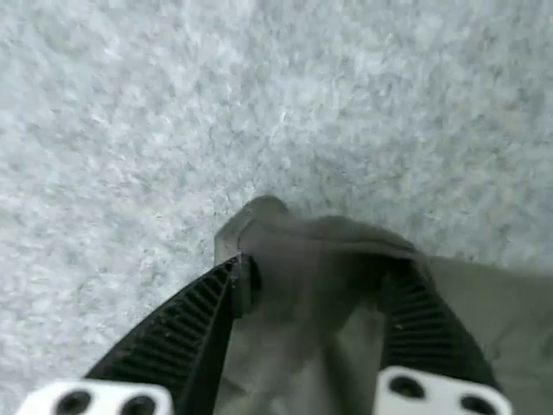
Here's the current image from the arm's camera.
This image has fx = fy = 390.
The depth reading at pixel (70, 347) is 15.3 cm.
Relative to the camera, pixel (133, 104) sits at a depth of 12.6 cm.
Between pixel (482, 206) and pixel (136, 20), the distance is 12.9 cm.
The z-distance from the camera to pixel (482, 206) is 13.8 cm.
